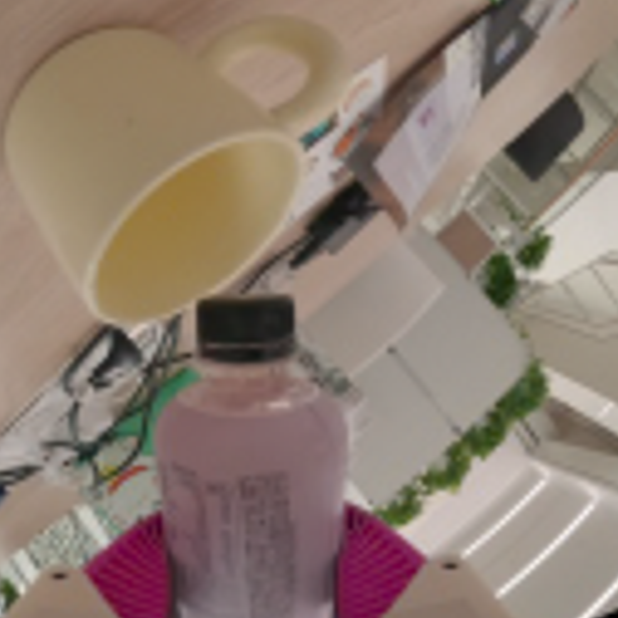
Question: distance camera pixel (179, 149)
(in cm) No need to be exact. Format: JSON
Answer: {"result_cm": 11}

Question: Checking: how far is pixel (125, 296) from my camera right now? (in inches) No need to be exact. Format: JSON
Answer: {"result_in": 6}

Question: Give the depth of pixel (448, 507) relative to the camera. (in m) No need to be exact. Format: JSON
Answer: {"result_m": 5.78}

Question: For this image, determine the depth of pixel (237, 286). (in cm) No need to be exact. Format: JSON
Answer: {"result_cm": 46}

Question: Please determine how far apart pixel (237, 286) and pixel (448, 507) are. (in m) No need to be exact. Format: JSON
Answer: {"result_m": 6.51}

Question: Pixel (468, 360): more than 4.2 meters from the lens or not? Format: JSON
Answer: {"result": false}

